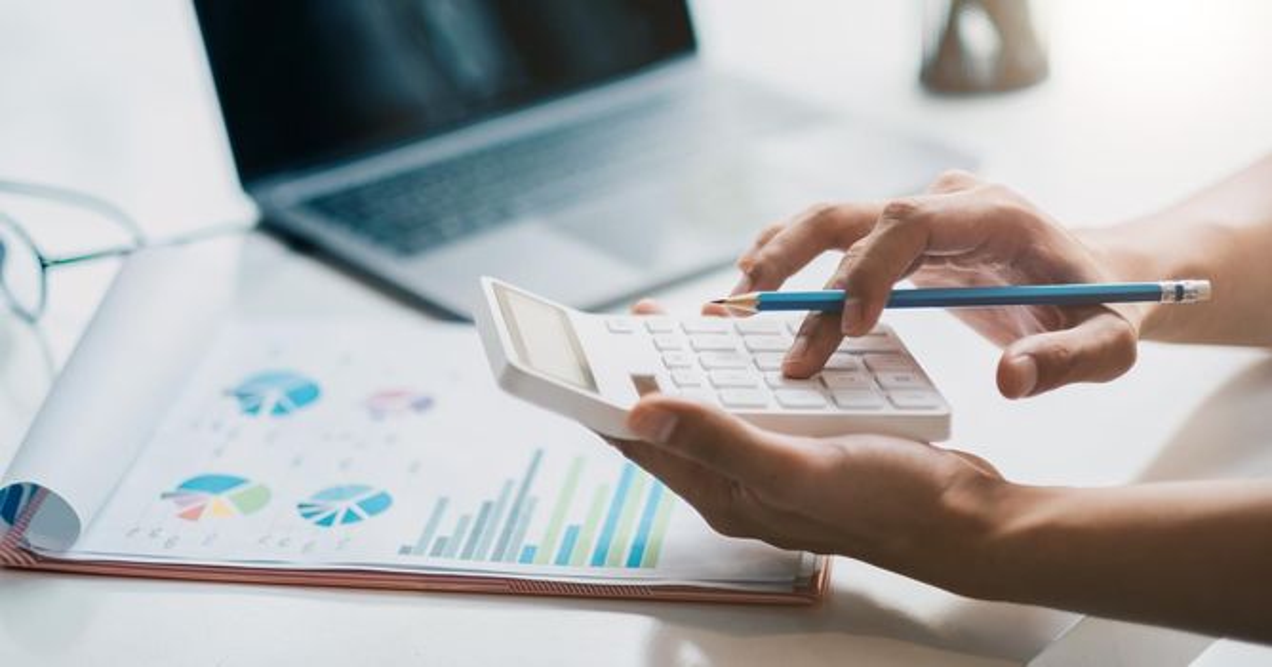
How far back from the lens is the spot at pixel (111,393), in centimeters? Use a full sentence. From the viewpoint of this photo, the spot at pixel (111,393) is 92.5 centimeters away.
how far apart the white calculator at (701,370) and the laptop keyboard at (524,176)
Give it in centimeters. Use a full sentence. The direct distance between the white calculator at (701,370) and the laptop keyboard at (524,176) works out to 35.5 centimeters.
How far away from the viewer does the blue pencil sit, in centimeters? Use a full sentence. The blue pencil has a depth from the camera of 84.0 centimeters.
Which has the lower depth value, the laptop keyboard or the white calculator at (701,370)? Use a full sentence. Between the laptop keyboard and the white calculator at (701,370), the lens is nearest to the white calculator.
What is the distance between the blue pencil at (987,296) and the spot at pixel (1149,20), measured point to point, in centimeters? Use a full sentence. The 3D distance between the blue pencil at (987,296) and the spot at pixel (1149,20) comes to 60.6 centimeters.
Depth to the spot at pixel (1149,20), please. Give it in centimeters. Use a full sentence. The spot at pixel (1149,20) lies at roughly 138.8 centimeters from the camera.
